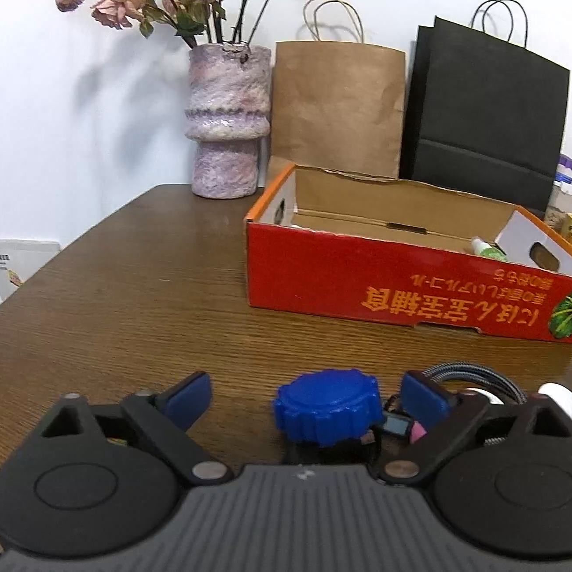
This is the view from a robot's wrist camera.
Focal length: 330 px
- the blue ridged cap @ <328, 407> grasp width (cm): 5
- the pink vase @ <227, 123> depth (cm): 41
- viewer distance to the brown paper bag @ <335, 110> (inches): 17
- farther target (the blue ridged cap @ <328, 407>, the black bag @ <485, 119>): black bag
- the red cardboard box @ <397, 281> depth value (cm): 23
